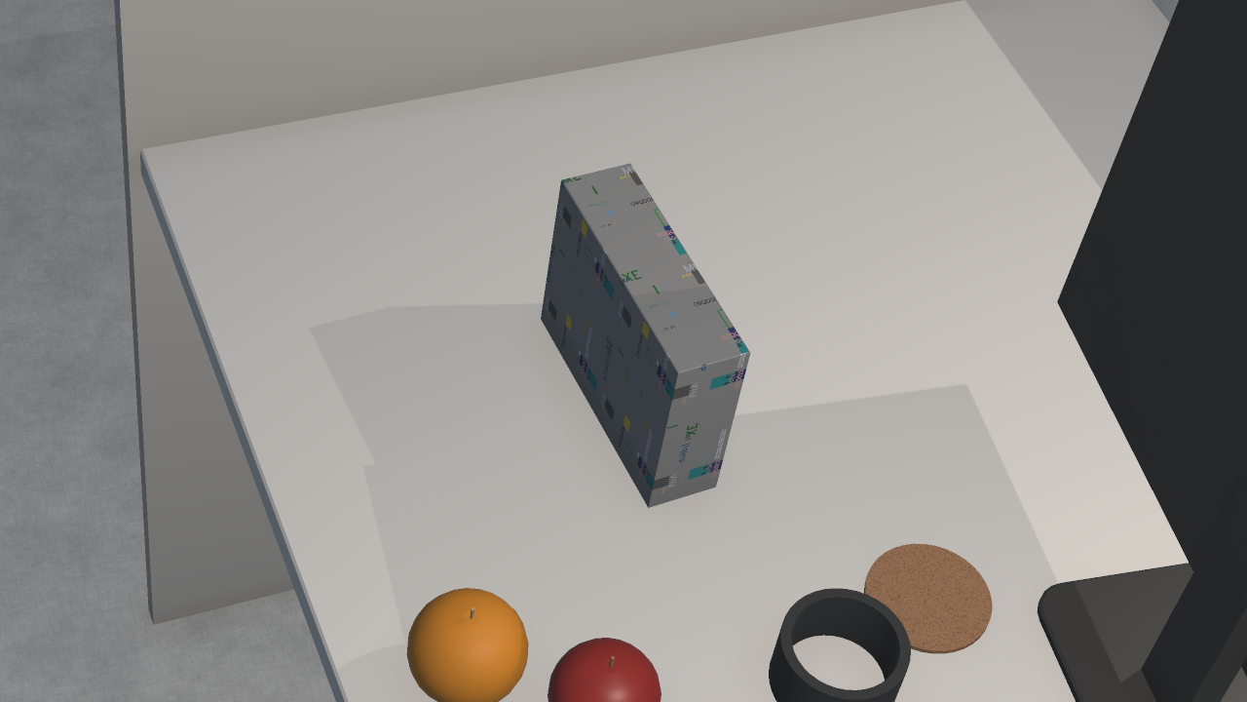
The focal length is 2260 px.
Is it the case that the coaster at (x=931, y=596) lies farther from the camera than the point at (x=78, y=279)? Answer yes or no.
No
Where along the depth axis is the box at (x=642, y=334), counting from the camera?
160 centimetres
What's the distance from my viewpoint to the point at (x=649, y=243)?
163 centimetres
farther from camera: the point at (x=615, y=313) or the point at (x=1125, y=53)?
The point at (x=1125, y=53)
Please tell me the depth of the point at (x=699, y=255) as seen from the camera.
185 centimetres
From the camera, how far is the point at (x=320, y=679)?
234 centimetres
How far back from the lens is the point at (x=953, y=604)?
164 centimetres
How distant is the box at (x=642, y=334) from the coaster at (x=931, y=596)?
29 centimetres
